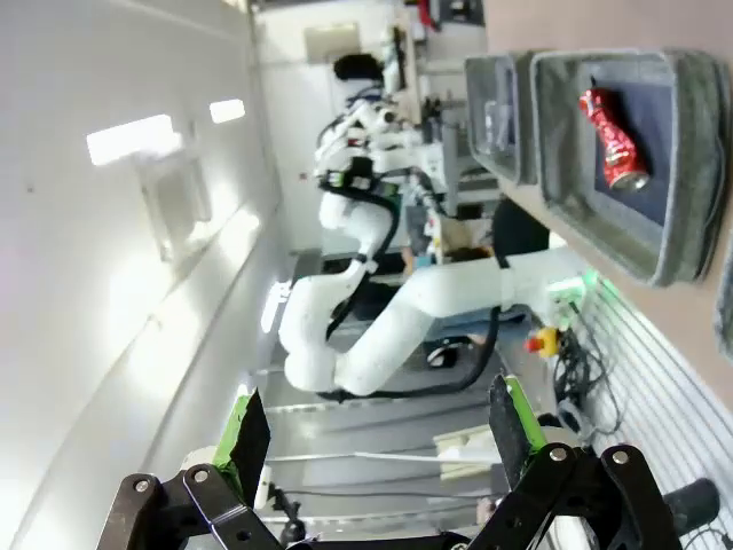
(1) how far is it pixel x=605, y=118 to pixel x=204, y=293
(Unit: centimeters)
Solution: 318.5 cm
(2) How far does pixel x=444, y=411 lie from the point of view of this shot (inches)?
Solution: 148.8 in
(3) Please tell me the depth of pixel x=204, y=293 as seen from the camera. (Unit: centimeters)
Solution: 317.3 cm
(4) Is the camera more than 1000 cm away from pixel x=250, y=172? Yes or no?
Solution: No
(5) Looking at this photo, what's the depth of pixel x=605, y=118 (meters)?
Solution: 0.395 m
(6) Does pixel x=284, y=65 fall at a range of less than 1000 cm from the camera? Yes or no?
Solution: Yes
